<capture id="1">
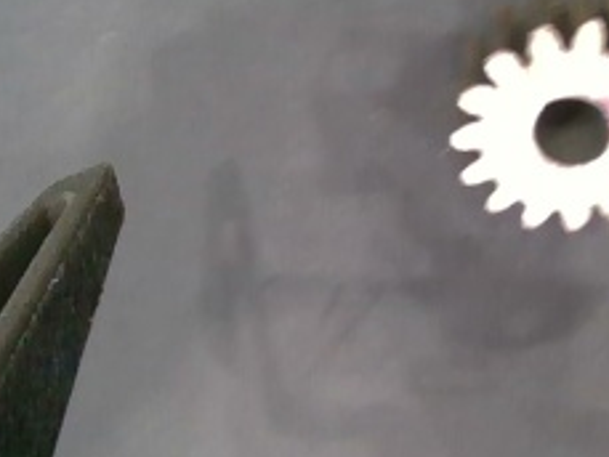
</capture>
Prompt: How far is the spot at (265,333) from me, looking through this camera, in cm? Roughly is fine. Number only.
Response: 22

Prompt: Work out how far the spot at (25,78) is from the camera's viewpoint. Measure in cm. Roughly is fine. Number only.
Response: 19

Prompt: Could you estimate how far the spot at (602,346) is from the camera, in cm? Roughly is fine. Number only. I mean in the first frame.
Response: 21

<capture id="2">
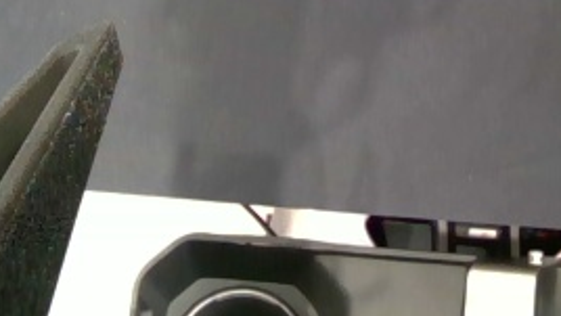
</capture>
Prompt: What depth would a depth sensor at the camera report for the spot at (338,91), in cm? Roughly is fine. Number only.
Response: 39

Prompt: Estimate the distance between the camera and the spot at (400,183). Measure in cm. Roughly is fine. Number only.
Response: 42

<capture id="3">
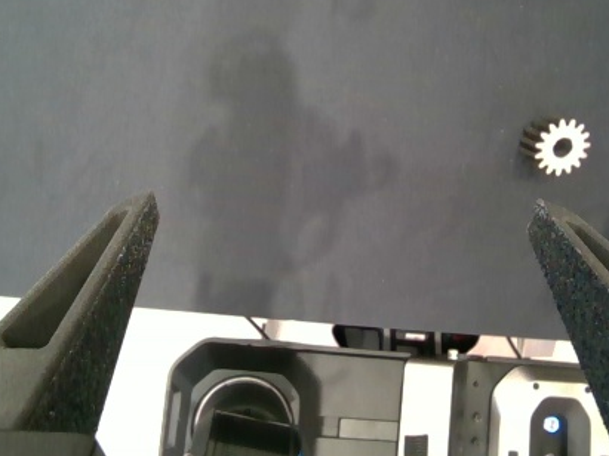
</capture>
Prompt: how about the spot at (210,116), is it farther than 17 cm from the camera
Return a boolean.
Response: True

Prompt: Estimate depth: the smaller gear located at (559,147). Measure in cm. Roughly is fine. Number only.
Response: 36

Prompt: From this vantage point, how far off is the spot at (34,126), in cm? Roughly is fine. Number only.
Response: 35

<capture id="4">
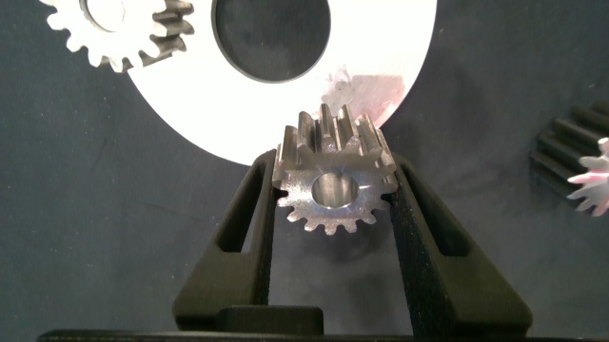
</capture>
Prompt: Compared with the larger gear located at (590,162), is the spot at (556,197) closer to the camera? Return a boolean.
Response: False

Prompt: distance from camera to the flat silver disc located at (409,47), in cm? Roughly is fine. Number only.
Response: 14

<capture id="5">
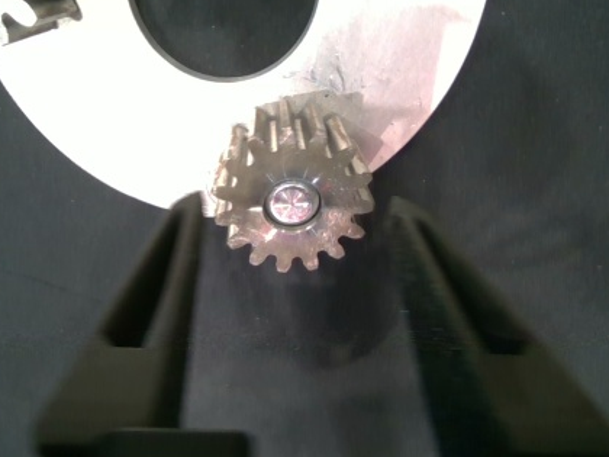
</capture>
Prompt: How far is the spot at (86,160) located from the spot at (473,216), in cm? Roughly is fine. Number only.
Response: 13

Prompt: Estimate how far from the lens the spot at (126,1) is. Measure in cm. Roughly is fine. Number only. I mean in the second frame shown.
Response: 37

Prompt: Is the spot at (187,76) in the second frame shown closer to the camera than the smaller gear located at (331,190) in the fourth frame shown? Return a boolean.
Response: False

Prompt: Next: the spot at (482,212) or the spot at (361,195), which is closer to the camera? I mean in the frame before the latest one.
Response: spot at (361,195)

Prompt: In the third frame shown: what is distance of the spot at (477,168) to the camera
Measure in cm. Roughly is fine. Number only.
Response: 38

